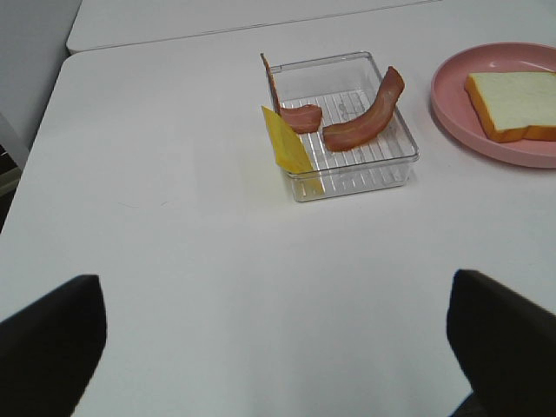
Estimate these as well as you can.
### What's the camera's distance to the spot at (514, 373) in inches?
3.7 inches.

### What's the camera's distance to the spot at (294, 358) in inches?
13.8 inches.

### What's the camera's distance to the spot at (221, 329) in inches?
14.7 inches.

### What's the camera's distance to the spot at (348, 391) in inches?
13.1 inches.

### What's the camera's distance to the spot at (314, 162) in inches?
19.3 inches.

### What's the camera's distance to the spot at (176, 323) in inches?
15.0 inches.

